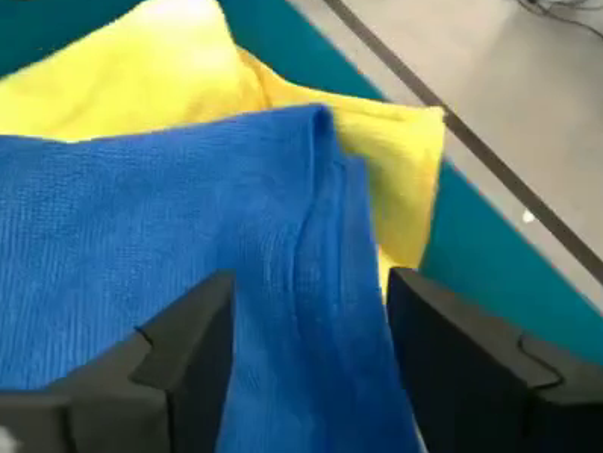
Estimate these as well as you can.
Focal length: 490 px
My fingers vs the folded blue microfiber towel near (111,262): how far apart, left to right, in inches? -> Left by 2.1 in.
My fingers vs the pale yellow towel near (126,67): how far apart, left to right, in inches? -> Left by 2.5 in.
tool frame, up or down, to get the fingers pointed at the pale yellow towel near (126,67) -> Up.
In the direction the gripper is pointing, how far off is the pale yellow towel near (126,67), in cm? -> 9.6 cm.
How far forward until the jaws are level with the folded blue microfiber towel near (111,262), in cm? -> 3.0 cm.
